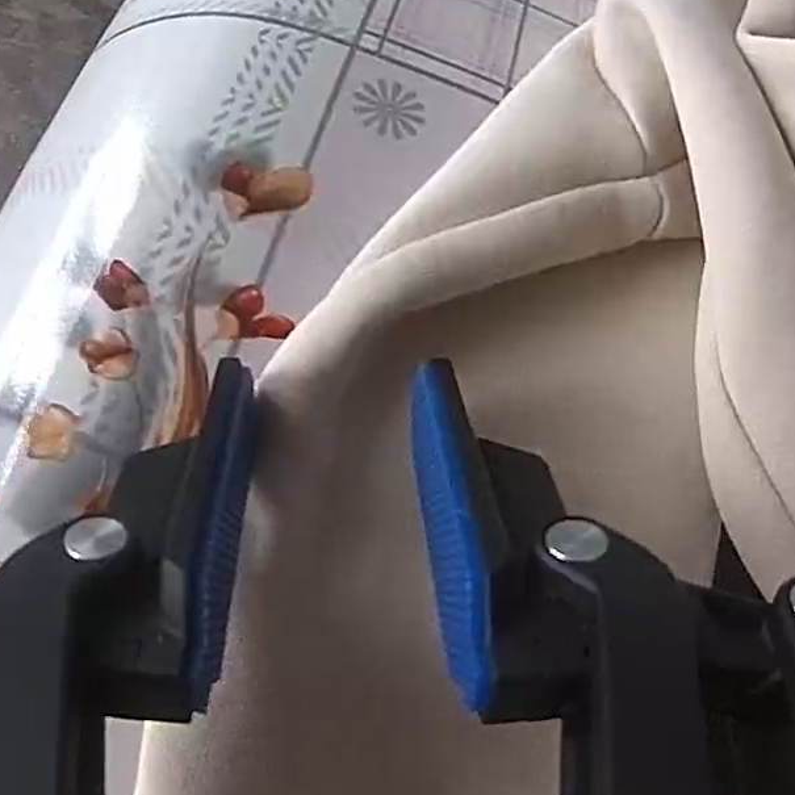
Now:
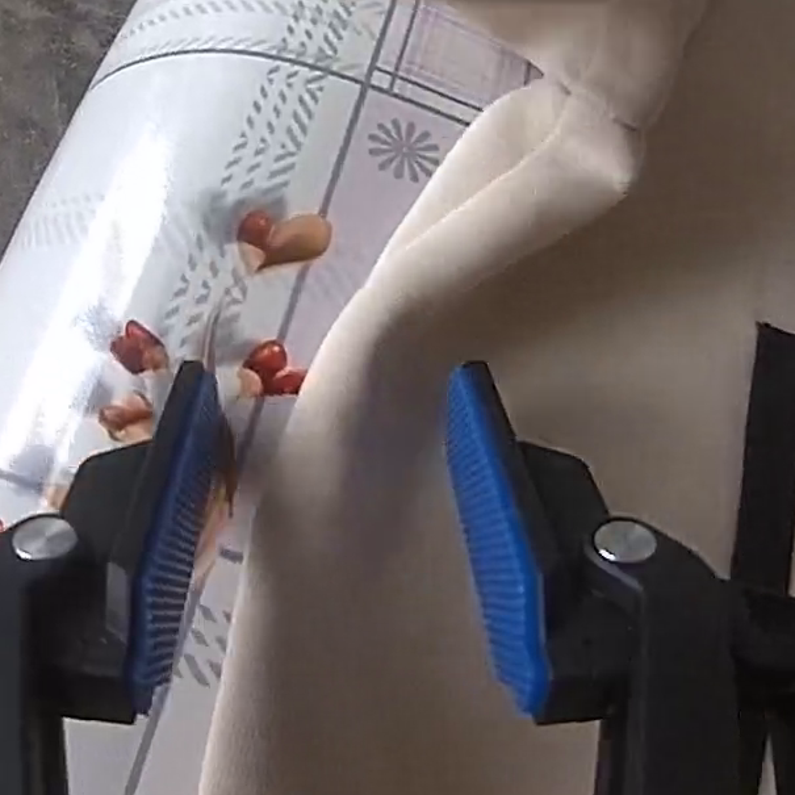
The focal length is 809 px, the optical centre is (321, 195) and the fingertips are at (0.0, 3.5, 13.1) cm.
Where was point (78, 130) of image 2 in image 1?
[77, 93]
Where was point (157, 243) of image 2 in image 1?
[143, 187]
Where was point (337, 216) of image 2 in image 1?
[319, 168]
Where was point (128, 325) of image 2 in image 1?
[112, 264]
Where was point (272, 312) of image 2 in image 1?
[252, 257]
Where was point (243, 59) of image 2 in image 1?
[237, 21]
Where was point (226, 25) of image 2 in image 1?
out of view
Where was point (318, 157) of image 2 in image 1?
[304, 112]
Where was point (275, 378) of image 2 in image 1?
[252, 321]
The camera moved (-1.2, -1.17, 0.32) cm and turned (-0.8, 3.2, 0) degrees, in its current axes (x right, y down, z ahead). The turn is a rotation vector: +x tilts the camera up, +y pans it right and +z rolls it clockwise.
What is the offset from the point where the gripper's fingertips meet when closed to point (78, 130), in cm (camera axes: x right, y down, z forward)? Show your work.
Same point in image 1: (77, 93)
Lens distortion: small
Corrected for the turn = (77, 93) rotated by (0.8, -3.2, 0) degrees = (26, 79)
Shift in x = 26 - 78 = -52 px
Pixels from centre = 26 - 321 = -295 px
Depth = (focal length · move right - pixels from centre · move ahead) / shift = (809 · (-1.2) - (-295) · 0.32) / (-52) = (-970.8 - (-94.4)) / (-52) = -876.4 / (-52) = 16.9 cm
Right of the camera ≈ -5.3 cm
Down from the camera ≈ -1.4 cm
From the fingertips = (right, down, depth) - fingertips = (-5.3, -1.4, 16.9) - (0.0, 3.5, 13.1) = (-5.3, -4.9, 3.8) cm
If I closed now, would that point be between the fingertips? no
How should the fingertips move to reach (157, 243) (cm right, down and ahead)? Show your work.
Same point in image 1: (143, 187)
Lens distortion: small
Corrected for the turn = (143, 187) rotated by (0.8, -3.2, 0) degrees = (95, 176)
Shift in y = 176 - 243 = -67 px
Pixels from centre = 176 - 195 = -19 px
Depth = (focal length · move down - pixels from centre · move ahead) / shift = (809 · (-1.17) - (-19) · 0.32) / (-67) = (-946.53 - (-6.08)) / (-67) = -940.45 / (-67) = 14.0 cm
Right of the camera = (x - centre x) · depth / focal length = (157 - 321) · 14.0 / 809 = -2.8 cm
Down from the camera = (y - centre y) · depth / focal length = (243 - 195) · 14.0 / 809 = 0.8 cm
From the fingertips = (right, down, depth) - fingertips = (-2.8, 0.8, 14.0) - (0.0, 3.5, 13.1) = (-2.8, -2.7, 0.9) cm
If I closed now, would that point be between the fingertips? no
